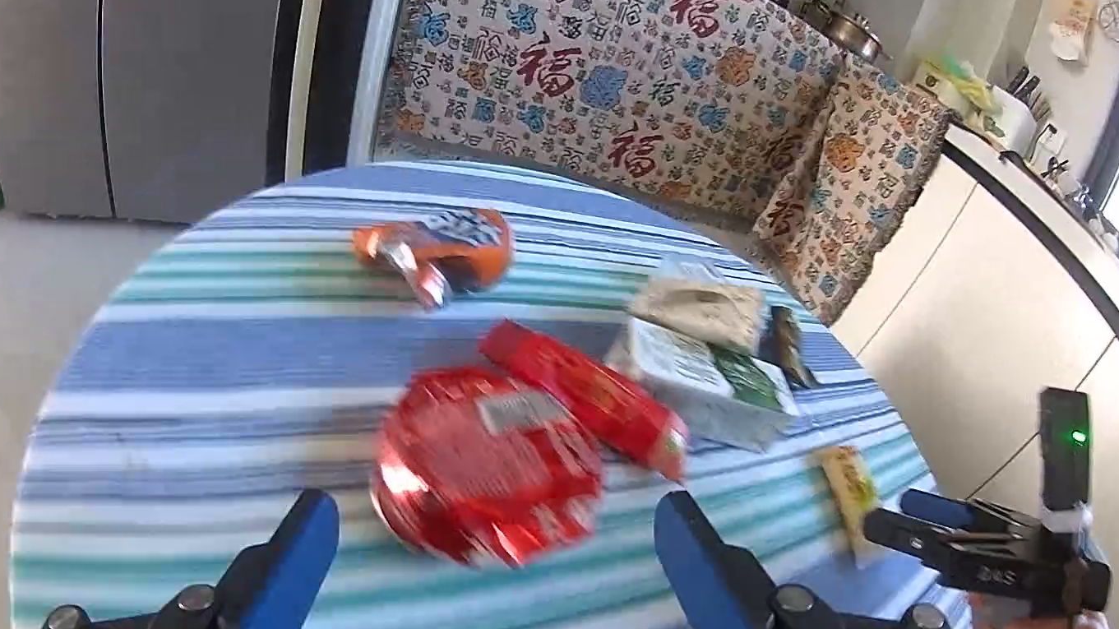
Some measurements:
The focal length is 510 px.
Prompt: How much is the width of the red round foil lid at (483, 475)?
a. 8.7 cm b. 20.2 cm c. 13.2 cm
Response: a

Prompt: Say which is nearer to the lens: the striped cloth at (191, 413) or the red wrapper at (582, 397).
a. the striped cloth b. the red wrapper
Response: a

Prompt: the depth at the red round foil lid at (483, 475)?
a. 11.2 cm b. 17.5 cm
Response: b

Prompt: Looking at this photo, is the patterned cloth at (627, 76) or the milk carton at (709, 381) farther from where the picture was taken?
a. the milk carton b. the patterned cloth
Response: b

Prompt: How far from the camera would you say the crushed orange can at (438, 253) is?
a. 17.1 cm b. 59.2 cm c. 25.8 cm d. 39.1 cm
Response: c

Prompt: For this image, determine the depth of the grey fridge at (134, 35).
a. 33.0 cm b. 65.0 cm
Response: b

